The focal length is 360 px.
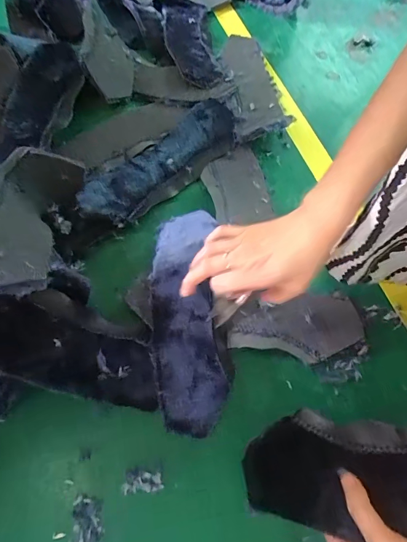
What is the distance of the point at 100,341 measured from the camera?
42.4 centimetres

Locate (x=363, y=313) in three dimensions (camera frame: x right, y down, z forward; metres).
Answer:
(0.222, 0.059, 0.495)

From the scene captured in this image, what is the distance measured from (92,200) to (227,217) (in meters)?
0.198

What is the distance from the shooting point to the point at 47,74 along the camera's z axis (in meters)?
0.585

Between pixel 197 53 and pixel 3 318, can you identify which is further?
pixel 197 53

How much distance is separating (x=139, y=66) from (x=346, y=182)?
52.4 cm

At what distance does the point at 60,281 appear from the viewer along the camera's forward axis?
39.5cm

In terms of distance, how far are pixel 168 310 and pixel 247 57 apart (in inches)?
21.61

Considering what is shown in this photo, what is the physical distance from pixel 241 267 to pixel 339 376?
0.218 meters

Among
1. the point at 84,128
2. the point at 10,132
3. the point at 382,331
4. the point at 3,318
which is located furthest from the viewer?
the point at 84,128

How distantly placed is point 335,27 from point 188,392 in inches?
32.03

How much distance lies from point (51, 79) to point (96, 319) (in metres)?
0.422

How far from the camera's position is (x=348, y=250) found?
388 mm

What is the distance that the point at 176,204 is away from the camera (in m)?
0.559

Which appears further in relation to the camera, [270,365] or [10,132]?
[10,132]

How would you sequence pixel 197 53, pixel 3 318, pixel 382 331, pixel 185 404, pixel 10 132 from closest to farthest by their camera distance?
pixel 3 318 → pixel 185 404 → pixel 382 331 → pixel 10 132 → pixel 197 53

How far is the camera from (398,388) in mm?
456

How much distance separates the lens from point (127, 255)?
1.719 ft

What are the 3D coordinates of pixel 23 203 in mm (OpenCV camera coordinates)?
(-246, -92, 485)

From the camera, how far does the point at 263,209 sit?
537 mm

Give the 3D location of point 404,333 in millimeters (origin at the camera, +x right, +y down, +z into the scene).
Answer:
(275, 85, 487)

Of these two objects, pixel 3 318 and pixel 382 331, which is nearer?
pixel 3 318

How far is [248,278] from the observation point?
1.170ft
